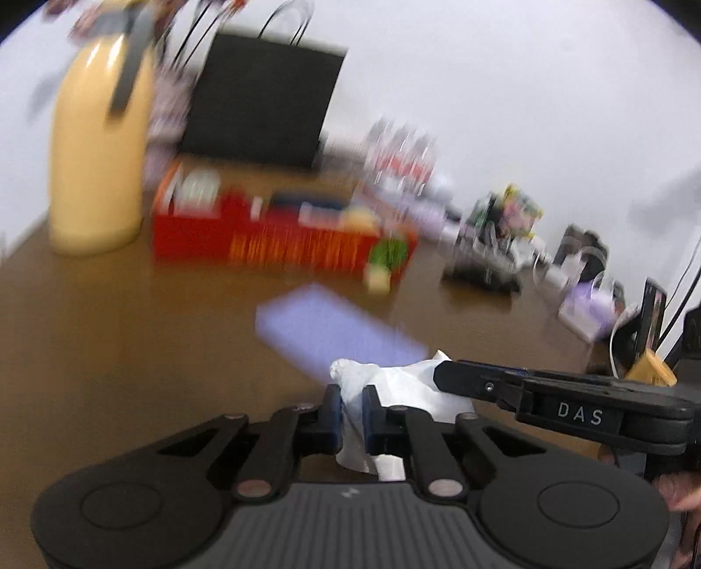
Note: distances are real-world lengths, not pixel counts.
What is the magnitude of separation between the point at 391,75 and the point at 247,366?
706 millimetres

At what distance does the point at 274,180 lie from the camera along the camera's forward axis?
524 mm

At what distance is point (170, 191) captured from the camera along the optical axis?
35.3cm

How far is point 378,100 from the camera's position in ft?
2.065

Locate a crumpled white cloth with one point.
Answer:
(408, 386)

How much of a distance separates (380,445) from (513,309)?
50.0 cm

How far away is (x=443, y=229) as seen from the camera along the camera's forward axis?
0.704 m

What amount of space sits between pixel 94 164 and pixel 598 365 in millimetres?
789

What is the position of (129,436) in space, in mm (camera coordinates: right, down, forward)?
(-141, 77, 161)

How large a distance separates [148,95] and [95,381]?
0.316 m

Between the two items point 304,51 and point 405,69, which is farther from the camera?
point 405,69

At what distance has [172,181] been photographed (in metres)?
0.374

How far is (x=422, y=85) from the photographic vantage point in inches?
24.60

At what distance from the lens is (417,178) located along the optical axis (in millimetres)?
733

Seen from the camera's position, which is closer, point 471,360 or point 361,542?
point 361,542

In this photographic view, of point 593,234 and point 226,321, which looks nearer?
point 226,321

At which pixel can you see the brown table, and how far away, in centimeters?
[110,350], 20.5 centimeters

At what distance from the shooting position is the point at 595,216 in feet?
3.532

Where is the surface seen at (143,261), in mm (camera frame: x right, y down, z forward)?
(-232, -60, 308)
